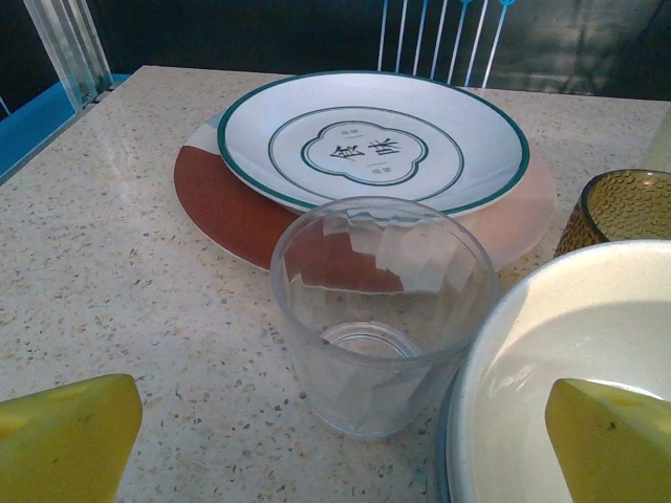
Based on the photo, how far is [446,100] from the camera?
12.51 inches

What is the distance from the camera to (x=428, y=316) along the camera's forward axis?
0.193 meters

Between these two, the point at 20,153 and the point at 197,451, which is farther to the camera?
the point at 20,153

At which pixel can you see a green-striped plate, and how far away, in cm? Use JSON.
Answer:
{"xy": [371, 140], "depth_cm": 29.2}

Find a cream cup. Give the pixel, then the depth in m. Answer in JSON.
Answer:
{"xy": [566, 367], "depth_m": 0.129}

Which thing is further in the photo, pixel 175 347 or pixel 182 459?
pixel 175 347

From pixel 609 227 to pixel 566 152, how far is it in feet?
0.589

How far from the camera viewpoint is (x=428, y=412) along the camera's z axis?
0.177 meters

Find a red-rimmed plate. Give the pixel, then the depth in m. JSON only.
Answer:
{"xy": [225, 198], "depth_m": 0.240}

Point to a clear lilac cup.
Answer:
(380, 313)

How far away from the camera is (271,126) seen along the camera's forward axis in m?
0.295

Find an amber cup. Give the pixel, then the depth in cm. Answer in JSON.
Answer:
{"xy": [624, 210], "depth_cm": 18.0}

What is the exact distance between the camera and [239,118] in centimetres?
27.9

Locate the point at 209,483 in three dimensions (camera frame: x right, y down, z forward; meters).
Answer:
(-0.049, 0.090, 0.156)

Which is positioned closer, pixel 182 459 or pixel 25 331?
pixel 182 459

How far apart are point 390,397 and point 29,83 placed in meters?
0.463

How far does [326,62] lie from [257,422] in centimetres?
37.2

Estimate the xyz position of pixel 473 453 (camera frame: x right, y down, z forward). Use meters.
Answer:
(0.030, 0.043, 0.087)

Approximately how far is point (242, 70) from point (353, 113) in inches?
7.54

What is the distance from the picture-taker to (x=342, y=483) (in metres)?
0.157

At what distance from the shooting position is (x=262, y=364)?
193mm

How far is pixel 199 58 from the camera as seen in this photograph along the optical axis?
440mm
